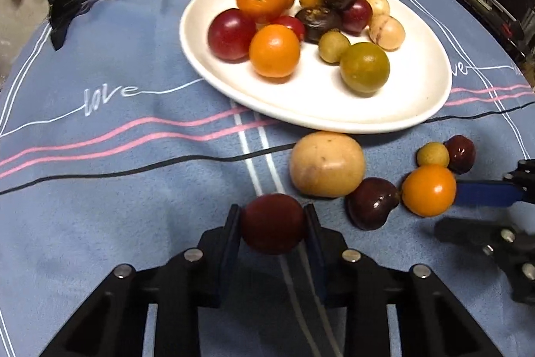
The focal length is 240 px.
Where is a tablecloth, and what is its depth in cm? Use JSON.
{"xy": [116, 214], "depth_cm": 12.8}
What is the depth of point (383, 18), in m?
0.189
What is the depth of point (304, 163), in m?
0.127
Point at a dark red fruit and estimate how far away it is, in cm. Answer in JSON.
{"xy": [273, 224], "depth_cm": 10.2}
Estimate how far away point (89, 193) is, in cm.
13.1
